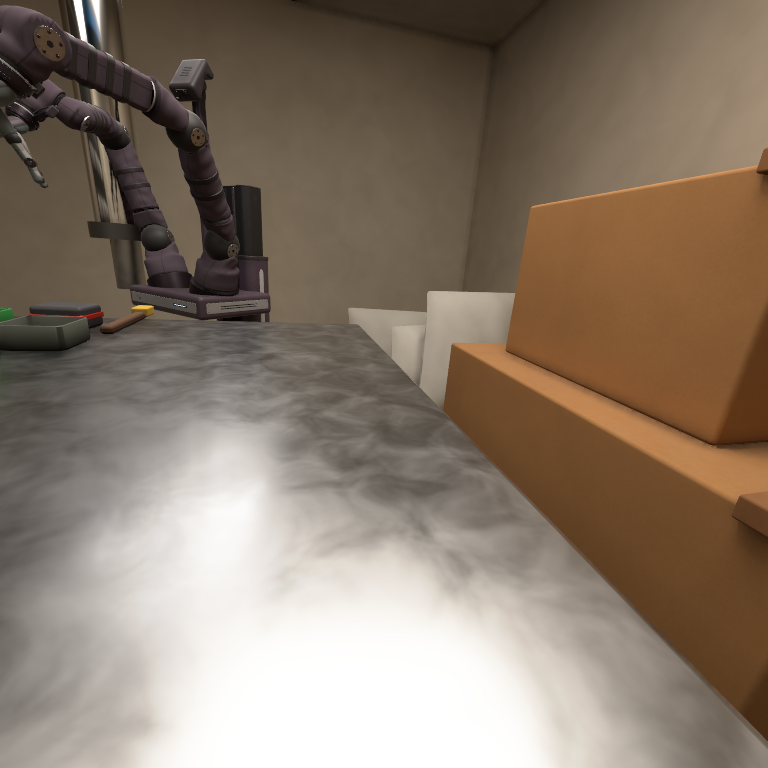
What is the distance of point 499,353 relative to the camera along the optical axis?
136.5cm

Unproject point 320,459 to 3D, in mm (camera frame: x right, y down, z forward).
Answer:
(-56, 67, 330)

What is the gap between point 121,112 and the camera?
1397 millimetres

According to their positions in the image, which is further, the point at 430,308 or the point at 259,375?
the point at 430,308

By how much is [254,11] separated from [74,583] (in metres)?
4.04

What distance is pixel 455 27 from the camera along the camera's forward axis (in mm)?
3054

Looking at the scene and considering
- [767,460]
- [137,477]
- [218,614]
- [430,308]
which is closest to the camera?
[218,614]

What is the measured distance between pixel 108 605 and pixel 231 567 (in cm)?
5.7

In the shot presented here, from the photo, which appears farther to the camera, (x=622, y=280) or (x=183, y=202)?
(x=183, y=202)

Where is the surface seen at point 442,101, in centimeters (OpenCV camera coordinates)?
(52.6, -254.2, 334.6)

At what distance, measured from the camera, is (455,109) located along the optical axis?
133.58 inches

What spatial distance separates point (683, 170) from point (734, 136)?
0.685ft

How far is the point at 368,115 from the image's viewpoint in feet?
10.64

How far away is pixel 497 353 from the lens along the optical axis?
4.471 feet

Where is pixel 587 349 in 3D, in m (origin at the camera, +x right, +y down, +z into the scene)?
(0.554, -0.094, 1.012)

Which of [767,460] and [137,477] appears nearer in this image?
[137,477]

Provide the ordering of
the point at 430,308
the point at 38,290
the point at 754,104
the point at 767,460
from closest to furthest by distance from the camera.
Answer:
1. the point at 767,460
2. the point at 754,104
3. the point at 430,308
4. the point at 38,290

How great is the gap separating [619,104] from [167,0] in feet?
10.50

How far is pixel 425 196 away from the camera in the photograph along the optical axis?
3.58m

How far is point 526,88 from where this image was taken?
287.5 cm

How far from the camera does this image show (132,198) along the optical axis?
1.38m

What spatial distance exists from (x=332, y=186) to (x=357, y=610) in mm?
3718

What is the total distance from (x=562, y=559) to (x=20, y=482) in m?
0.38
